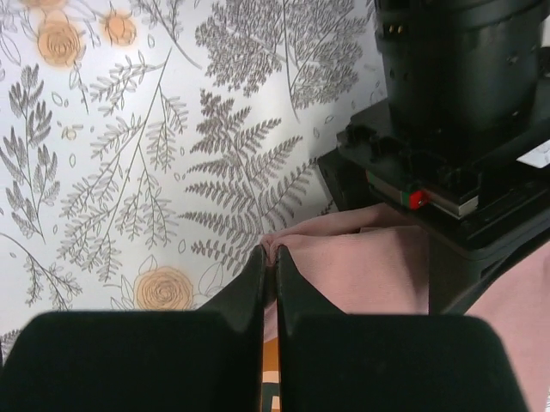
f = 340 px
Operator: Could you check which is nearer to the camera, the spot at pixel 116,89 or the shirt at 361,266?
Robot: The shirt at 361,266.
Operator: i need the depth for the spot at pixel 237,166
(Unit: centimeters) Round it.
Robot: It's roughly 22cm from the lens.
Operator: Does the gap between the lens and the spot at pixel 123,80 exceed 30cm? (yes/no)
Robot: No.
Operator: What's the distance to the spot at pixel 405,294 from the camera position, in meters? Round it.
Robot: The spot at pixel 405,294 sits about 0.18m away.
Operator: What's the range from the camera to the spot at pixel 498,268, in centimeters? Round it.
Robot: The depth is 15cm.
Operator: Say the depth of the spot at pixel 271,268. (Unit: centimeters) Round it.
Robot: The camera is 12cm from the spot at pixel 271,268.
